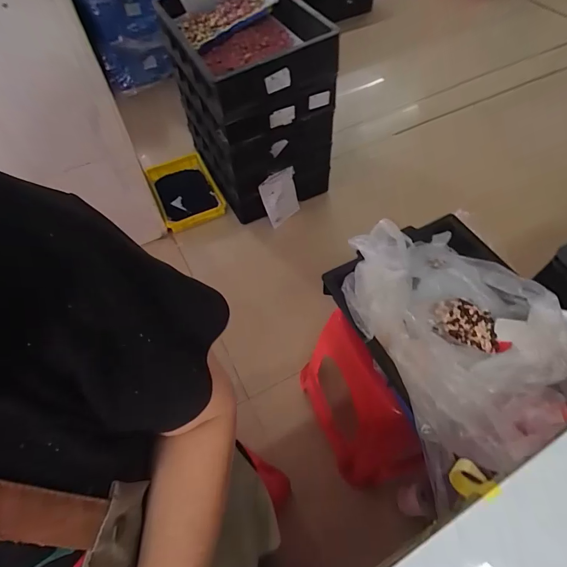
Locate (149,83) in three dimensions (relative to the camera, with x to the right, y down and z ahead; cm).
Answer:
(-72.1, -107.4, 195.6)

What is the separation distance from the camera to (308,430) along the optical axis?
3.293 feet

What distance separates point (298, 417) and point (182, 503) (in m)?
0.807

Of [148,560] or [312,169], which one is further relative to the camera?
[312,169]

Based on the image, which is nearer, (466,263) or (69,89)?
(466,263)

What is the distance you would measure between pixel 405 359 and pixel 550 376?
0.579 ft

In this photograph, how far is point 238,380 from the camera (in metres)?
1.106

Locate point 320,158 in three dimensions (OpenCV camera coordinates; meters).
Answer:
(0.137, -0.455, 1.331)

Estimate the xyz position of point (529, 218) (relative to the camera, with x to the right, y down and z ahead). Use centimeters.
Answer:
(97.6, -25.9, 144.5)

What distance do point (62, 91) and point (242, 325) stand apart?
2.597 ft

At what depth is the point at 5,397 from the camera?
0.152 meters

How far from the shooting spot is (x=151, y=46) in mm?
1889

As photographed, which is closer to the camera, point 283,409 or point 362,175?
point 283,409

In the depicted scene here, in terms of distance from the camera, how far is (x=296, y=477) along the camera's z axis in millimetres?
945

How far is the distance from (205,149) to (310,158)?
514 mm

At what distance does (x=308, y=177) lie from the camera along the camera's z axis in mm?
1387

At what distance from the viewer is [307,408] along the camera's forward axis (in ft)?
3.421

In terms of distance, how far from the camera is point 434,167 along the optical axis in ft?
4.613

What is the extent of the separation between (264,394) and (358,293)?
639mm

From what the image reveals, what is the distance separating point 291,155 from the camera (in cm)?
129.5

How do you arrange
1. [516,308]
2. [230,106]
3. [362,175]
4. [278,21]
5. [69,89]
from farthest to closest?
[362,175] > [278,21] > [230,106] > [69,89] > [516,308]

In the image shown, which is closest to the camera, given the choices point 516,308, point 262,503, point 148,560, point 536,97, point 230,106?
point 148,560

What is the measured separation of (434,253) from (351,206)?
35.86 inches
